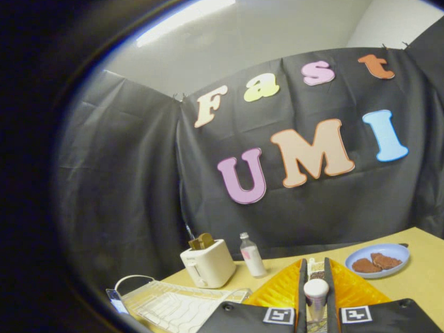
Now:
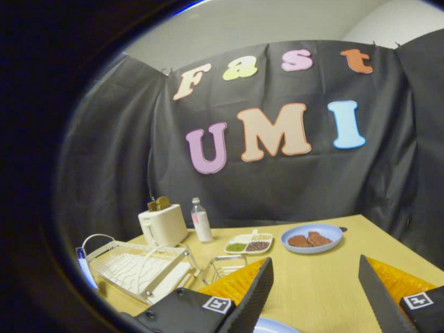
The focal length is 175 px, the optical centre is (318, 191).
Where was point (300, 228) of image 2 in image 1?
[360, 251]
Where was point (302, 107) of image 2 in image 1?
[337, 122]
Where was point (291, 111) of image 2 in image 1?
[327, 129]
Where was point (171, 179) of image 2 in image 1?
[208, 212]
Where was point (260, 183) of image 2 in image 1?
[307, 206]
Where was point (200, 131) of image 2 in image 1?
[232, 159]
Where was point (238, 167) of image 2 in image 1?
[280, 194]
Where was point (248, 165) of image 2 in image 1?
[290, 191]
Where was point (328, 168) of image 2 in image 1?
[375, 183]
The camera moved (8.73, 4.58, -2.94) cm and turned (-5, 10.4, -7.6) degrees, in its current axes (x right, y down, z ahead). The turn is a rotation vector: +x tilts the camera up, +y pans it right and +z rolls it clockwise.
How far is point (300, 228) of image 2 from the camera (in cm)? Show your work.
Same point in image 1: (360, 251)
Lens distortion: too large to triangulate
Depth ≈ 61.7 cm
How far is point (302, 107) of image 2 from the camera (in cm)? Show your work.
Same point in image 1: (337, 122)
Lens distortion: too large to triangulate
Depth ≈ 83.5 cm
